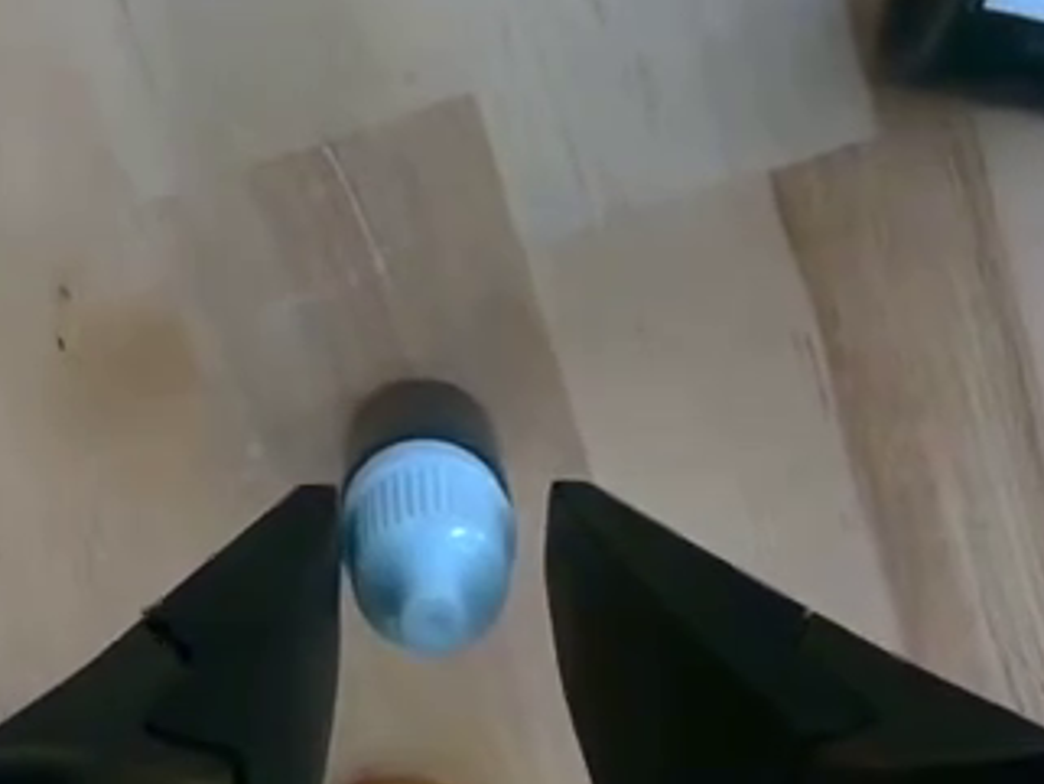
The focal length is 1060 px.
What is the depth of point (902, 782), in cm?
4.8
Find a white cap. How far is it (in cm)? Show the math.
Pixel: (424, 499)
Endpoints: (427, 440), (427, 655)
Size in the image = 655 - 440 = 215 px
True size ≈ 2.1 cm
Depth = focal length * true size / size in the image = 1060 * 2.1 / 215 = 10.4 cm
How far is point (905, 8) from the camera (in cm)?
11.4
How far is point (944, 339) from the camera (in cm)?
12.9
